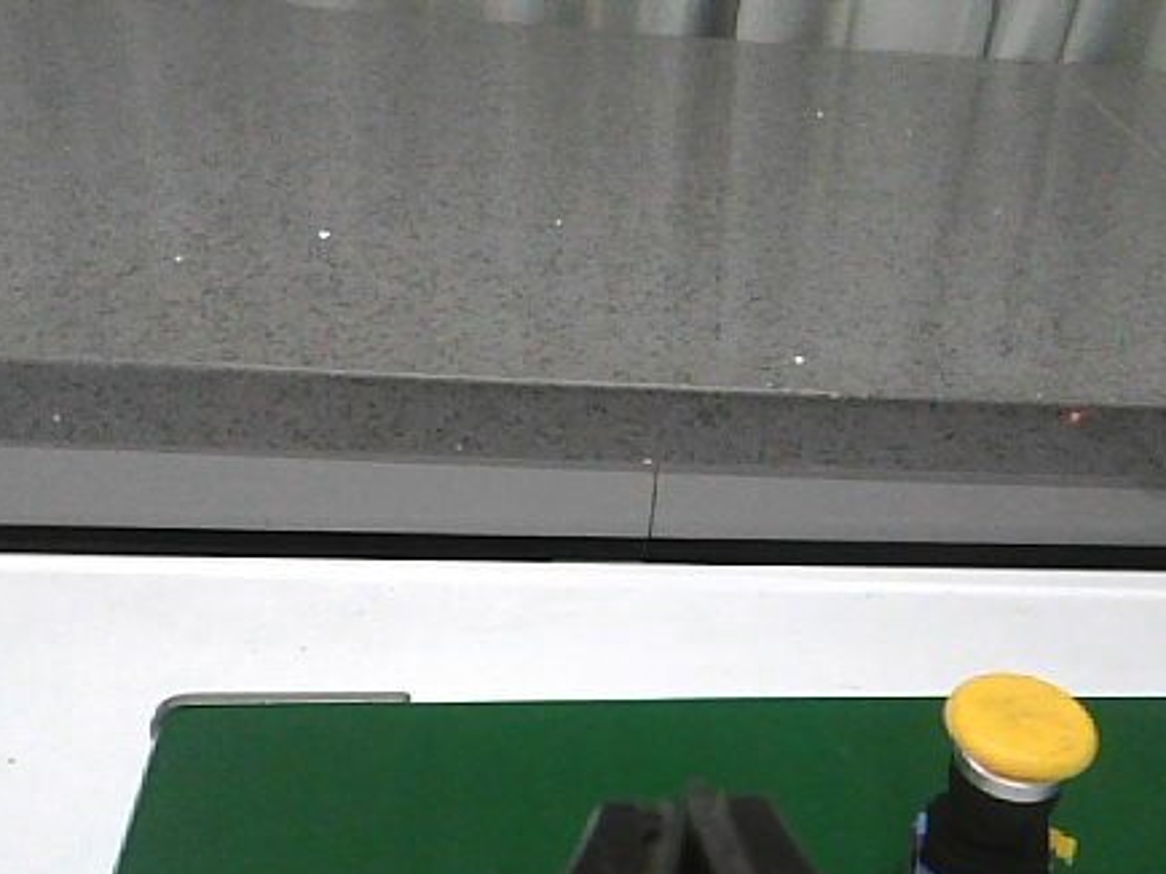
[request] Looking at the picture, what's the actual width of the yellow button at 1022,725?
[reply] around 1.5 in
